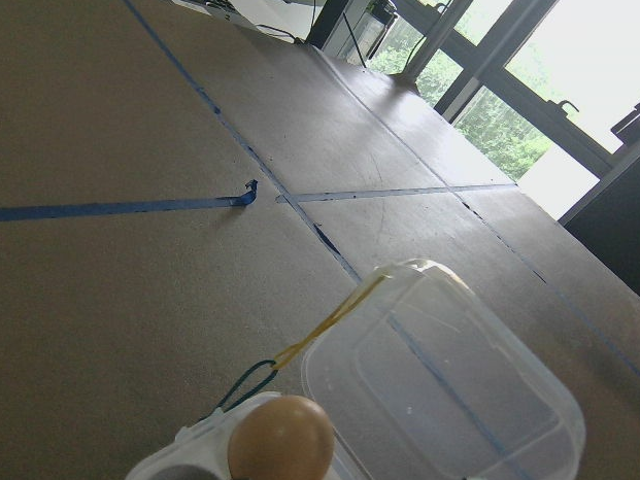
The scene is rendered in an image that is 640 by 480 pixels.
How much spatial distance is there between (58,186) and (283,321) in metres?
0.170

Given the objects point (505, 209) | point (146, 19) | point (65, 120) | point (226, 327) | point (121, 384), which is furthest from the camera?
point (505, 209)

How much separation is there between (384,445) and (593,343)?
1.543 feet

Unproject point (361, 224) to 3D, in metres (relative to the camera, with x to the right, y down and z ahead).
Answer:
(0.044, -0.017, 0.510)

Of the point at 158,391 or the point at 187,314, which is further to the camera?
the point at 187,314

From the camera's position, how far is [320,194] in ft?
1.663

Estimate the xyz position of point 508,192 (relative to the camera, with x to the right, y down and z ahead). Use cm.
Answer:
(40.0, -10.2, 101.3)

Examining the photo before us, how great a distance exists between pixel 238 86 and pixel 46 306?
426 millimetres

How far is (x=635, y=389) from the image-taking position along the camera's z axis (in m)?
0.607

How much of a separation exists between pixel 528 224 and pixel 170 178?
74.4cm

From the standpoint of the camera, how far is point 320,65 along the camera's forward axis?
901 mm

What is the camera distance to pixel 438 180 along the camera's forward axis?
0.785 metres

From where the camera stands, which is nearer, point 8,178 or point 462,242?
point 8,178

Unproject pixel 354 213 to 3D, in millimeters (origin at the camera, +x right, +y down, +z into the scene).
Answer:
(37, -28, 519)

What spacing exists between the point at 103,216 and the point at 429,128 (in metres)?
0.844

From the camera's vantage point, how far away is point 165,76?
506mm

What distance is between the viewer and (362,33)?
1188 millimetres

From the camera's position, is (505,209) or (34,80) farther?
(505,209)

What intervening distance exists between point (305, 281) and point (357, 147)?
0.346m

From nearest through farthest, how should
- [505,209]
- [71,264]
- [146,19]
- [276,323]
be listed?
[71,264] < [276,323] < [146,19] < [505,209]

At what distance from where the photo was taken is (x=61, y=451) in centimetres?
19.8

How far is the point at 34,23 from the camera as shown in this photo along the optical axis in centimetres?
43.8

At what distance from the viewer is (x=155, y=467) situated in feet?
0.623
